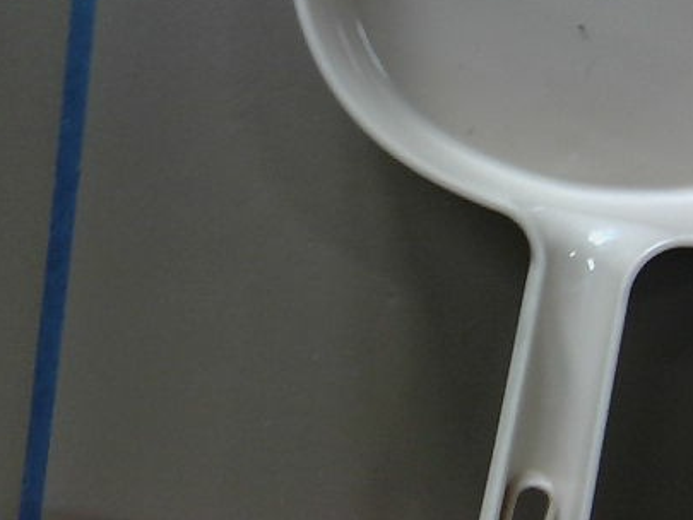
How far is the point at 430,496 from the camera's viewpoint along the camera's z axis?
300 mm

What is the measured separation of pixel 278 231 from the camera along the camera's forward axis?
0.984 feet

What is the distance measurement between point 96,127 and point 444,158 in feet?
0.430

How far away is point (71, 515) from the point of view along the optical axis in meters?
0.318

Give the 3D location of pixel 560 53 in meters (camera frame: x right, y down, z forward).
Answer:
(0.075, -0.072, 0.282)

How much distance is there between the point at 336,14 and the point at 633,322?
15.2 cm

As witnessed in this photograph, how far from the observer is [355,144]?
295 mm

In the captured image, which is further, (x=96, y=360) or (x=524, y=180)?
(x=96, y=360)

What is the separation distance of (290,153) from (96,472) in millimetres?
149

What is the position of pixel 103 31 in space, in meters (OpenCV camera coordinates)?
(-0.090, -0.084, 0.298)

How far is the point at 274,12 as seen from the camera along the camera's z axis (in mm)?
293

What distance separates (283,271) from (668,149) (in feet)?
0.476

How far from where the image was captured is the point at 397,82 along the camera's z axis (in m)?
0.289

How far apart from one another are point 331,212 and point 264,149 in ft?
0.112

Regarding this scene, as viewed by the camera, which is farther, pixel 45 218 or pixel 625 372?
pixel 45 218

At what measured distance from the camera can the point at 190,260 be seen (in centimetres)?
30.4

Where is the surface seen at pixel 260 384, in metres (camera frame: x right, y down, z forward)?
(-0.033, 0.048, 0.305)

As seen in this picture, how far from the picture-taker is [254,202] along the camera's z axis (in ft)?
0.984

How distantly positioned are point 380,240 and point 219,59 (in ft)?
0.290

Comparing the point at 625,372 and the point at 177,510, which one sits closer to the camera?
the point at 625,372

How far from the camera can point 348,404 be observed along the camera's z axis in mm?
302
